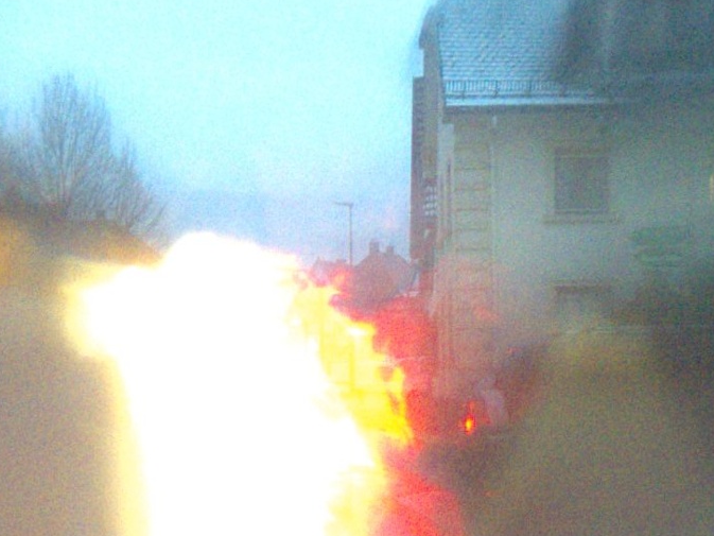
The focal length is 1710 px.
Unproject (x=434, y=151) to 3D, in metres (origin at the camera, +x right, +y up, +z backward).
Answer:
(1.86, 2.66, -41.53)

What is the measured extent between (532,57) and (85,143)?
105 feet

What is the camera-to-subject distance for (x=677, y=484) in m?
14.7

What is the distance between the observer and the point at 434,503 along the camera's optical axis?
2082 cm

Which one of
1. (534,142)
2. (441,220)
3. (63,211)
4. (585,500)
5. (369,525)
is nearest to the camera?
(585,500)

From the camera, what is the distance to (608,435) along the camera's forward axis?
1452 centimetres

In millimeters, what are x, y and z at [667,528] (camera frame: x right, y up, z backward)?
(2655, -2107, -14501)

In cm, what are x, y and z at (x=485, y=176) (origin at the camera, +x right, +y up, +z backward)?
(257, 173, -3437)

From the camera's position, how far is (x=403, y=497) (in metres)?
21.2

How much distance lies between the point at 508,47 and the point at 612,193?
375cm

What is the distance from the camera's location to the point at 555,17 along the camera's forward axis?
36497mm

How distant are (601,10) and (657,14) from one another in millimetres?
1134

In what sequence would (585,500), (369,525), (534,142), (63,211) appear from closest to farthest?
(585,500) < (369,525) < (534,142) < (63,211)

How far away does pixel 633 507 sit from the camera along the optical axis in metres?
14.5

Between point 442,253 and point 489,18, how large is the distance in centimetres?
606

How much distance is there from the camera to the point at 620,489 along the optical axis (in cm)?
1454

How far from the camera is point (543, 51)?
35.6m

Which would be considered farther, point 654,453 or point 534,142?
point 534,142

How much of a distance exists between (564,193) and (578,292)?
1.92 meters

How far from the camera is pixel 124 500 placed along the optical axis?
4252 cm

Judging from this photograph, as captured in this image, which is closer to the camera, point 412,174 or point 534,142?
point 534,142

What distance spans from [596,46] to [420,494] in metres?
15.3
